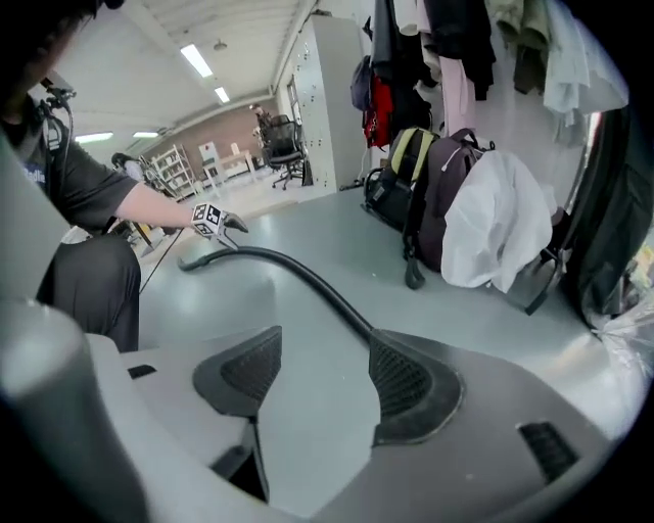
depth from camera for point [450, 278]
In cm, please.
Roughly 33.6 cm
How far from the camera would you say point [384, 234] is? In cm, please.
Roughly 66.1 cm
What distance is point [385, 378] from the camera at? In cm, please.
Roughly 7.0 cm
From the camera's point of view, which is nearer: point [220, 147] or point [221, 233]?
Point [221, 233]
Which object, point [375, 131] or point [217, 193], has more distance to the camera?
Point [217, 193]
